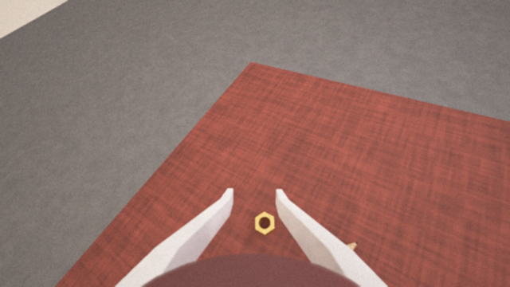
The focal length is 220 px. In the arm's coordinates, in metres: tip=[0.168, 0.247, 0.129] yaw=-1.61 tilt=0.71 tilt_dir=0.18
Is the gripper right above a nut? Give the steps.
Nut: at (258, 224)
Going straight down, the gripper lands at: (268, 224)
Gap right in the picture ≈ -0.009 m
Gap up in the picture ≈ -0.002 m
Picture right, in the arm's axes = (cos(yaw), sin(yaw)) = (cos(-1.61), sin(-1.61)) = (-0.039, -0.999)
Picture up, in the arm's axes = (-sin(yaw), cos(yaw)) = (0.999, -0.039)
Move = gap right × picture right + gap up × picture up = -0.009 × (-0.039, -0.999) + (-0.002) × (0.999, -0.039) = (-0.002, 0.009) m
New position = tip + move = (0.168, 0.247) + (-0.002, 0.009) = (0.166, 0.256) m
Distance to move = √((-0.002)² + 0.009²) = 0.009 m
Lined up (within 0.02 m)? 0.009 < 0.02, so yes
